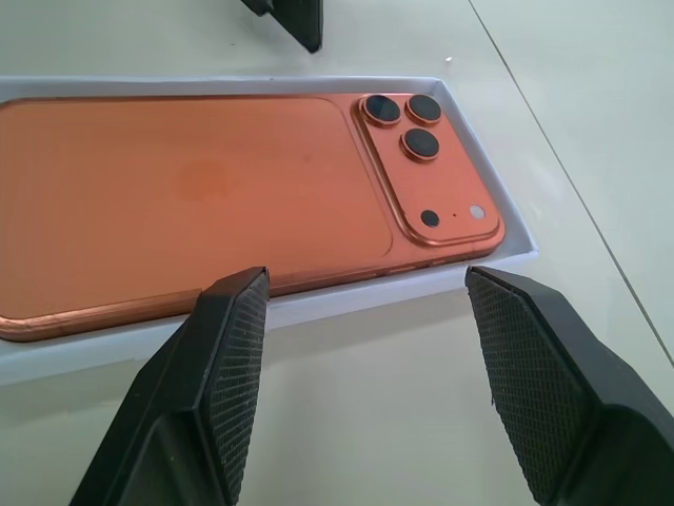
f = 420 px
Give a pixel on the phone, and its distance along the optical axis in inches. Don't guess: give null if it isn't shown.
(x=211, y=190), 5.1 inches
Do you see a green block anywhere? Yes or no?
No
Please identify which of the point at (x=73, y=332) and the point at (x=276, y=57) is nearest the camera.
point at (x=73, y=332)
Quick one: depth of the point at (x=371, y=405), in inches? Just the number.
4.9
